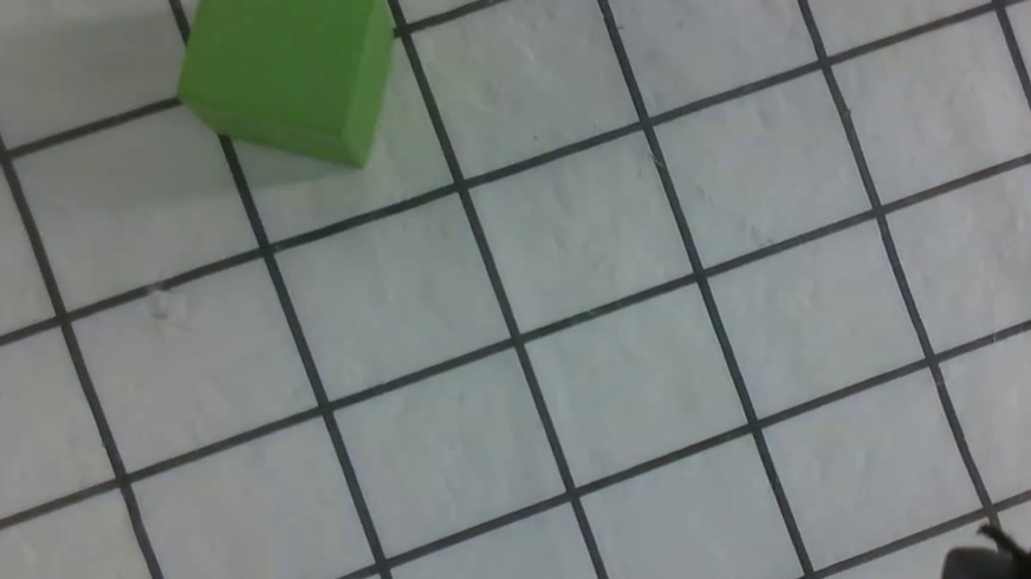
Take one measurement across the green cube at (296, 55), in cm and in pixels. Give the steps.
Actual size ≈ 4.1 cm
Edge pixels: (193, 30), (385, 77)
Apparent size = sqrt((385 - 193)^2 + (77 - 30)^2) = 198 px
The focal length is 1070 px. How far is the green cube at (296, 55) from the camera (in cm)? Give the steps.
Depth = focal length * actual size / apparent size = 1070 * 4.1 / 198 = 22.2 cm
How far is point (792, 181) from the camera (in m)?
0.27
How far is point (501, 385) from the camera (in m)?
0.26
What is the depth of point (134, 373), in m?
0.25
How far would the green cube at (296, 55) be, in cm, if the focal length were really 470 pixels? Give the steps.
Depth = focal length * actual size / apparent size = 470 * 4.1 / 198 = 9.7 cm
